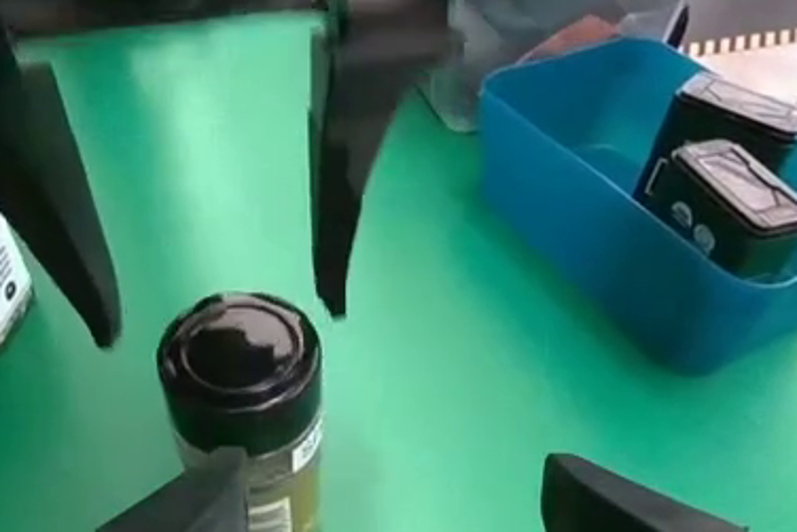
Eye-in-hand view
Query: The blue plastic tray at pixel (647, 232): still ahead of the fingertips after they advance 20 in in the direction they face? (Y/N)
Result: N.
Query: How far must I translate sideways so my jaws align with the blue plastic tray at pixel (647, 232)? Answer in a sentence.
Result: It's 4.8 in right.
